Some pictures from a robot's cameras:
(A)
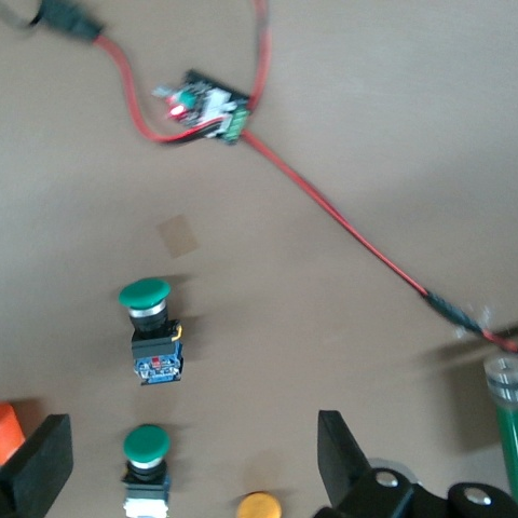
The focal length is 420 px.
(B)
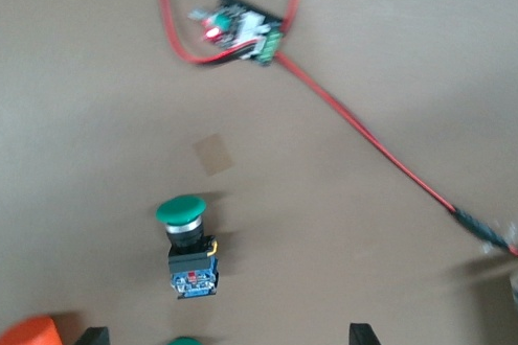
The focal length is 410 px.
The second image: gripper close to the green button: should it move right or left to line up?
left
